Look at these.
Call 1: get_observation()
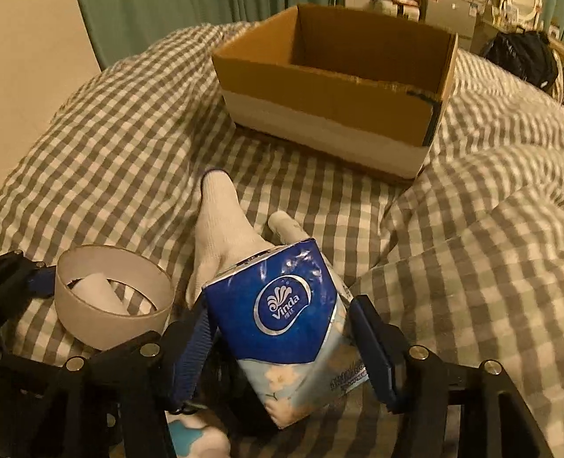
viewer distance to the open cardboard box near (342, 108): 7.9 inches
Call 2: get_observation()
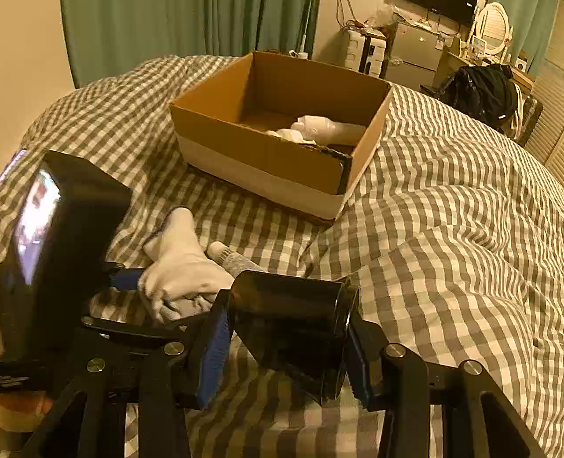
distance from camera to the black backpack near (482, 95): 38.2 inches
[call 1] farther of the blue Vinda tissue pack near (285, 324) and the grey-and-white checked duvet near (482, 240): the grey-and-white checked duvet
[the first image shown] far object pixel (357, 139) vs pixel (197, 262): pixel (357, 139)
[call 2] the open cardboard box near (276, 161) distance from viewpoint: 10.0 inches
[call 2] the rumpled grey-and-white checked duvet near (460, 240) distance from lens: 8.6 inches
